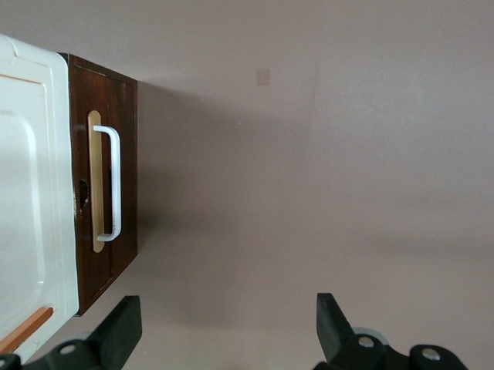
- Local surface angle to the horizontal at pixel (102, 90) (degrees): 90°
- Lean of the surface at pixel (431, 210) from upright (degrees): 90°
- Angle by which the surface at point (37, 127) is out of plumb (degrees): 1°
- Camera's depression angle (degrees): 78°
